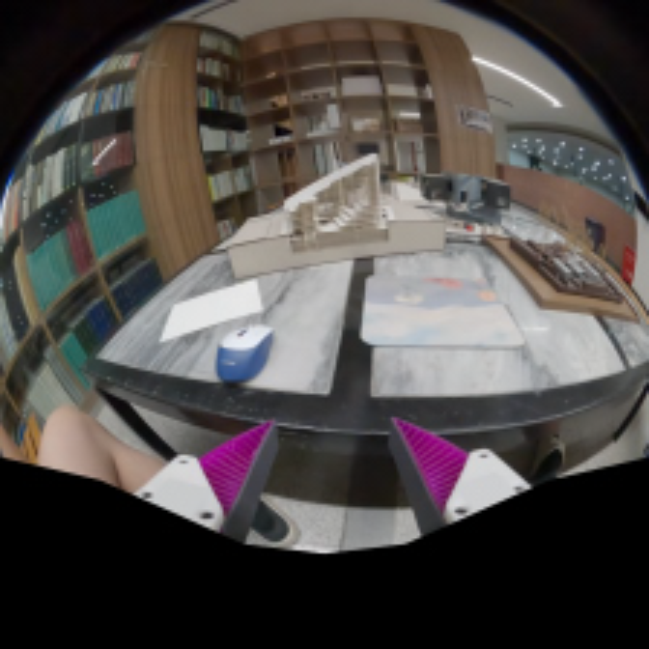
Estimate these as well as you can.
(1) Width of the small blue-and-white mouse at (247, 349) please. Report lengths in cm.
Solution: about 6.5 centimeters
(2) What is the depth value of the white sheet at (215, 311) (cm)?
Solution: about 46.3 centimeters
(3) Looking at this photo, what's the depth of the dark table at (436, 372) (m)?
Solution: about 0.284 meters
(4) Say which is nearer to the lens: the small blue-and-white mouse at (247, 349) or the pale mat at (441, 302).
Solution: the small blue-and-white mouse
